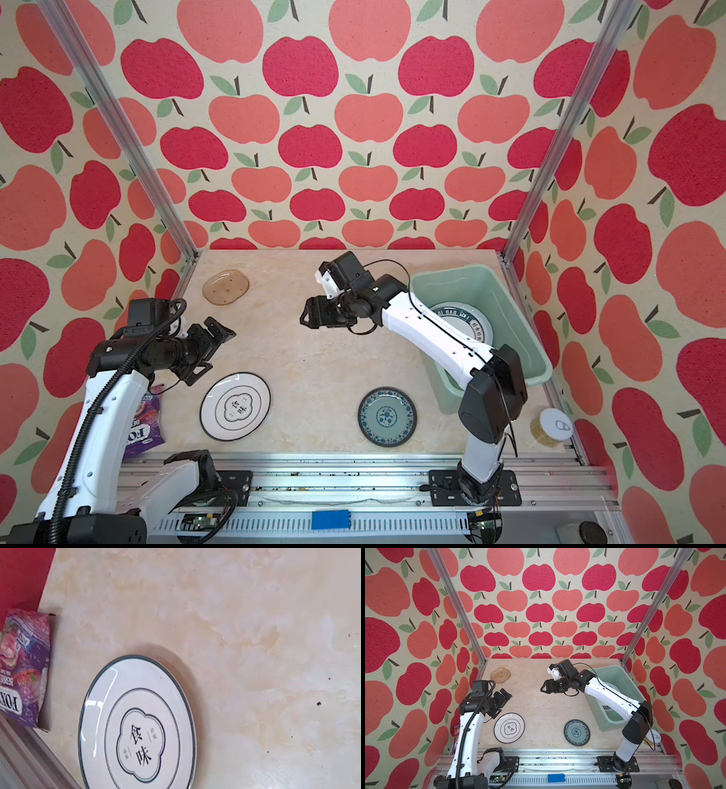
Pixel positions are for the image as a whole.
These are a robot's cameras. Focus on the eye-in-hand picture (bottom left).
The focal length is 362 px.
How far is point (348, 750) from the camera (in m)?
0.290
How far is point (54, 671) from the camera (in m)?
0.517
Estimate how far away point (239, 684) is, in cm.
35.0
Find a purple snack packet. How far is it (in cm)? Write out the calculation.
Location: (24, 670)
Edge pixels: (14, 718), (33, 611)
Size in pixels = sqrt((33 - 14)**2 + (718 - 611)**2) = 109 px
Real size ~ 14.5 cm
Depth = focal length * real size / size in pixels = 362 * 14.5 / 109 = 48.2 cm
